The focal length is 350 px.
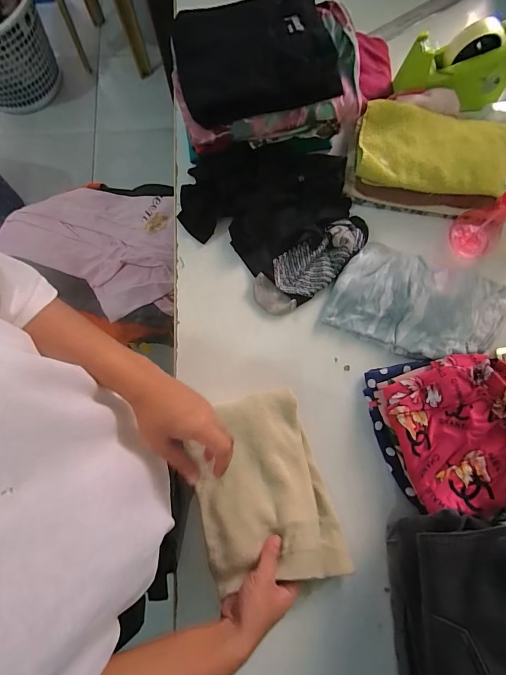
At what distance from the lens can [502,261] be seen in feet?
1.84

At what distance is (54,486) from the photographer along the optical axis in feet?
0.72

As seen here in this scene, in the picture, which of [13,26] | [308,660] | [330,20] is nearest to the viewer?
[308,660]

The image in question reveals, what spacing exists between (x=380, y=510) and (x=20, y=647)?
1.427ft

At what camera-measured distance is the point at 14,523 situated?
0.613 ft

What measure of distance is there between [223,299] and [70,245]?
1.640ft

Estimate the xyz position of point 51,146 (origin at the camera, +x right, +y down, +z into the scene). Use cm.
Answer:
(-80.8, -76.7, 144.3)

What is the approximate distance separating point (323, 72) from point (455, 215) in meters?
0.31

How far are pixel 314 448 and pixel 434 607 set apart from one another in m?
0.22

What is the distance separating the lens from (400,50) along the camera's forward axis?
71.8cm

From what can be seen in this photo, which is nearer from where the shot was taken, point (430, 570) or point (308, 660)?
point (430, 570)

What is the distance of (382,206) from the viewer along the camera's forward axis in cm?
59.9

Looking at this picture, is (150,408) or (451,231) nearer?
(150,408)

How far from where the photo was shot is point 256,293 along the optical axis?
1.841 ft

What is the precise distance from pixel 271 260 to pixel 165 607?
0.50m

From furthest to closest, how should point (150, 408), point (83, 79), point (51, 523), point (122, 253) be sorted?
point (83, 79) → point (122, 253) → point (150, 408) → point (51, 523)

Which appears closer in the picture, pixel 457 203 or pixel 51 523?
pixel 51 523

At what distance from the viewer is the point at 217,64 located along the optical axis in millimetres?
502

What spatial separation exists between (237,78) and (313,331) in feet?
1.24

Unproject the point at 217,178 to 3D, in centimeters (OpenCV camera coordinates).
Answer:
(-6.0, -26.9, 59.9)

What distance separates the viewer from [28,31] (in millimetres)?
1251

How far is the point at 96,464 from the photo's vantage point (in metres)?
0.27

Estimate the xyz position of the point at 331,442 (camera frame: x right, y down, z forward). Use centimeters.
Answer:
(11.9, 15.9, 51.2)
